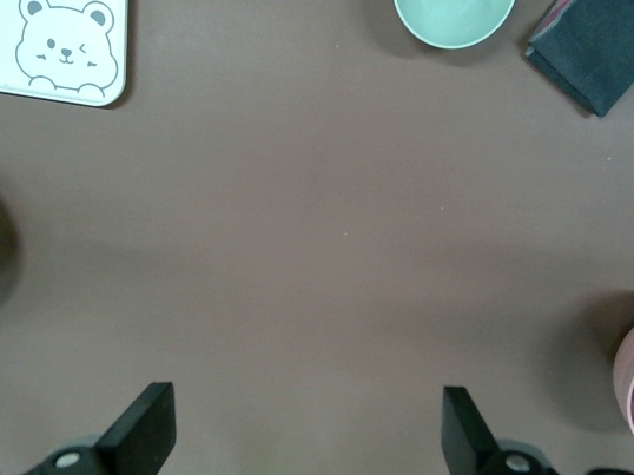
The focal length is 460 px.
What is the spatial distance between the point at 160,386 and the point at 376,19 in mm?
449

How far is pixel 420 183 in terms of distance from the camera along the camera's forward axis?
0.518 metres

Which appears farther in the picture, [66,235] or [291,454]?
[291,454]

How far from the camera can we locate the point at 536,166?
50.0 centimetres

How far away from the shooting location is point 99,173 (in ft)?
1.811

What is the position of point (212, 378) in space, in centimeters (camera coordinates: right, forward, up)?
(-13.5, 60.5, -18.4)

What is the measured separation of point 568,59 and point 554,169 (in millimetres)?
117

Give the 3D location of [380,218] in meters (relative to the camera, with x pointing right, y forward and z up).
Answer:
(0.074, 0.532, 0.022)

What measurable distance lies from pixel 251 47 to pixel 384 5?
15.0 cm

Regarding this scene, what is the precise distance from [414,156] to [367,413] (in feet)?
1.103

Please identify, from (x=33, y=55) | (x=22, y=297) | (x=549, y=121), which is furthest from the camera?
(x=22, y=297)

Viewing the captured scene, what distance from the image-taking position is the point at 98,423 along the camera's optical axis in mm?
639

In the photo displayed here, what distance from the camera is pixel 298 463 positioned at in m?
0.625

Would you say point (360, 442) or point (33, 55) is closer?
point (33, 55)

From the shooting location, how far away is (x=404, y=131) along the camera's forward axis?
0.505 meters

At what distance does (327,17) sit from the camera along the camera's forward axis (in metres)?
0.484

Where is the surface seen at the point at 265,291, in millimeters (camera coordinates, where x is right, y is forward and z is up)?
(-62, 568, -67)

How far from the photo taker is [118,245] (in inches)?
22.53

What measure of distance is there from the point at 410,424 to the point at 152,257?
0.394 meters

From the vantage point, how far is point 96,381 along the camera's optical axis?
623 millimetres

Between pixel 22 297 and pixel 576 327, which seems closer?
pixel 576 327

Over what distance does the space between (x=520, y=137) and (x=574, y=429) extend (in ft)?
1.267

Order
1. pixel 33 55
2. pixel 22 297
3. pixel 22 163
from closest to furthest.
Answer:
pixel 33 55
pixel 22 163
pixel 22 297
